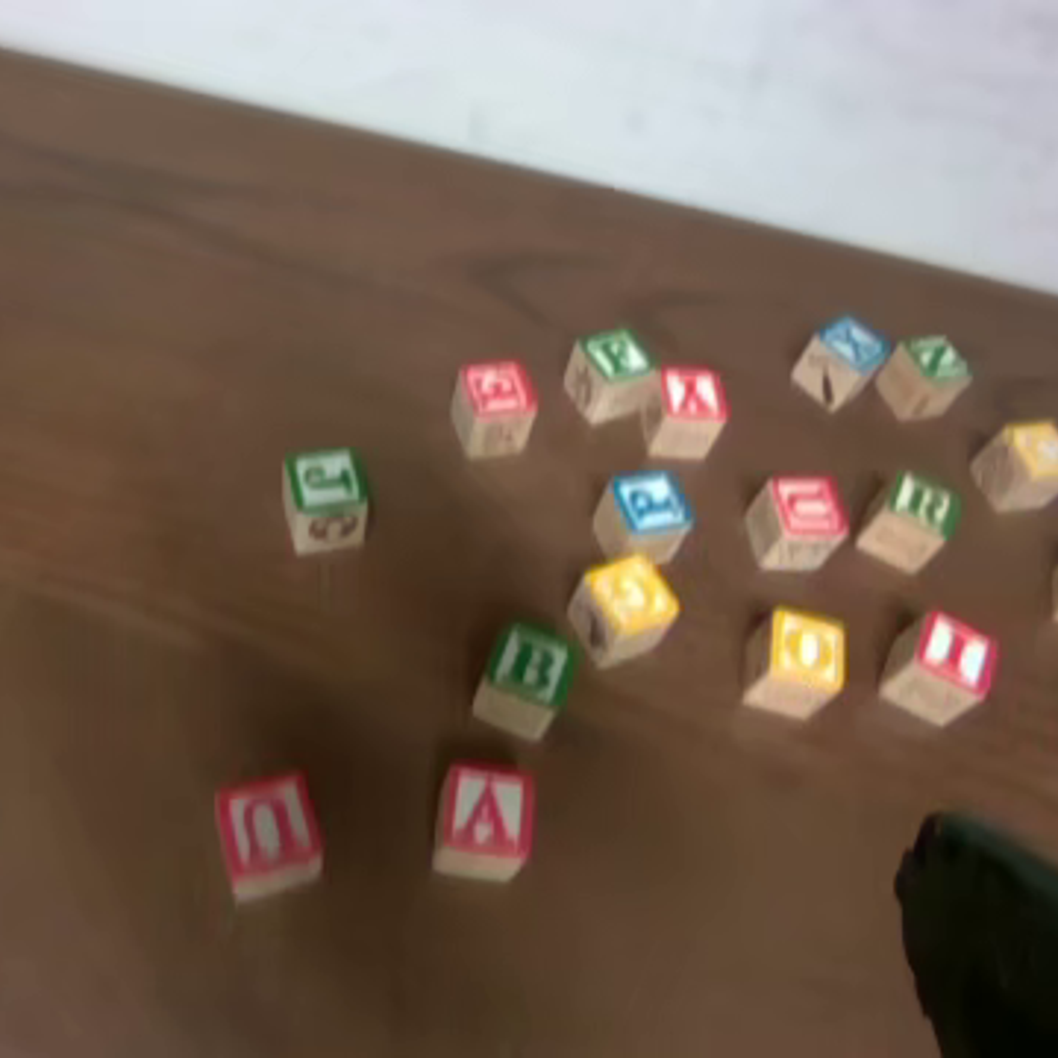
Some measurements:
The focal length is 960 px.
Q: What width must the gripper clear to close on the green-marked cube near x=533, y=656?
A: Roughly 3.1 cm
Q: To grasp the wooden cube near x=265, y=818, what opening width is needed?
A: Roughly 3.1 cm
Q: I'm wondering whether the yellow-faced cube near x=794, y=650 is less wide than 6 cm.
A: Yes
